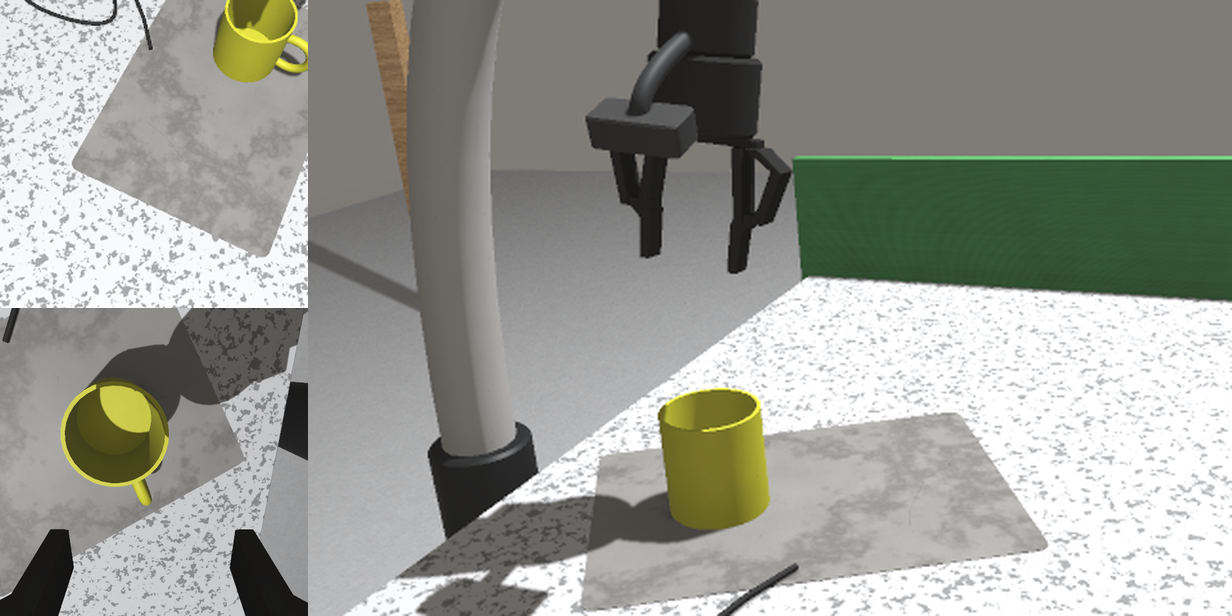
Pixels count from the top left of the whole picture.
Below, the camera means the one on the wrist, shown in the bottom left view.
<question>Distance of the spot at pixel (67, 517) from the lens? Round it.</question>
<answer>31 centimeters</answer>
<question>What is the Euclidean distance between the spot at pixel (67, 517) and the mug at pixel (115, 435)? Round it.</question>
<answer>11 centimeters</answer>
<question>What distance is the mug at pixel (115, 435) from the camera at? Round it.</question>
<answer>29 centimeters</answer>
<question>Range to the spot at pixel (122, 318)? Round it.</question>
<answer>26 centimeters</answer>
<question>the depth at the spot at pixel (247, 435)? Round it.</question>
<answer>31 centimeters</answer>
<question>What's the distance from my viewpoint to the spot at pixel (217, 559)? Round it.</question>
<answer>36 centimeters</answer>
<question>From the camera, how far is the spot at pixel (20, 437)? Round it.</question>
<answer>28 centimeters</answer>
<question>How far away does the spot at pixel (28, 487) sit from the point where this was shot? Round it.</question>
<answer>30 centimeters</answer>
